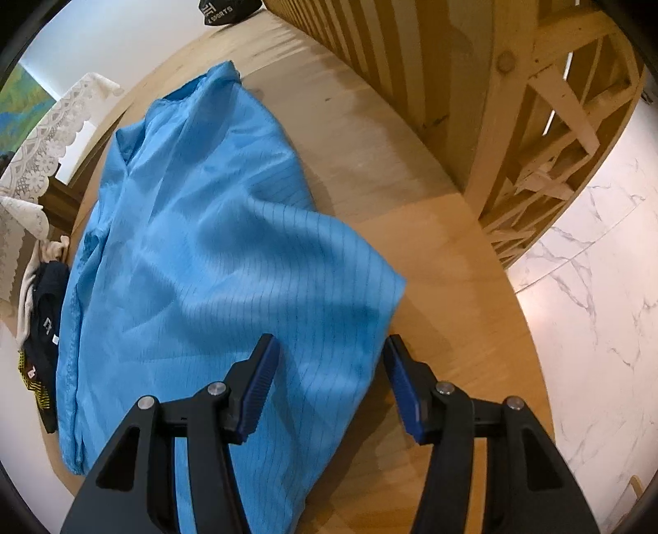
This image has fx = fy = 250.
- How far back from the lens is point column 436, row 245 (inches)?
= 5.0
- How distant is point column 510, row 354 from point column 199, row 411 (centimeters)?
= 13.6
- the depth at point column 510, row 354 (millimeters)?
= 99
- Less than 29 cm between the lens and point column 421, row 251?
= yes
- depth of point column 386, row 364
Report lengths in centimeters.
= 10.8
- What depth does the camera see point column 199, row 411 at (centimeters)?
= 6.2
